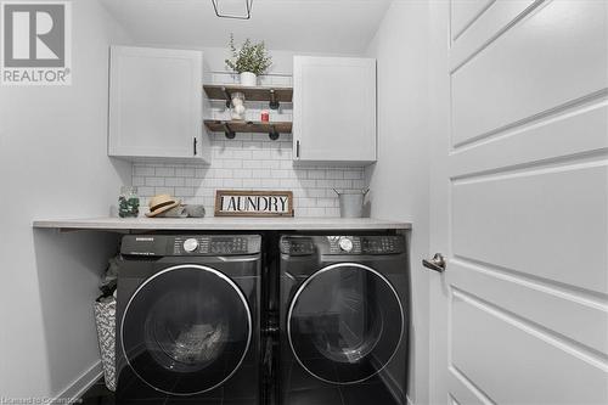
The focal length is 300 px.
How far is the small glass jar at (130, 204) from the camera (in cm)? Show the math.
Edge pixels: (128, 187), (128, 217)
Real size ≈ 21.0 cm
Size in the image = 217 - 187 = 30 px
Depth = focal length · real size / size in the image = 300 · 21.0 / 30 = 210.0 cm
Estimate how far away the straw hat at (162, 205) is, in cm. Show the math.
Edge pixels: (145, 215), (179, 199)
Real size ≈ 25.1 cm
Size in the image = √((179 - 145)² + (215 - 199)²) = 38 px
Depth = focal length · real size / size in the image = 300 · 25.1 / 38 = 198.2 cm
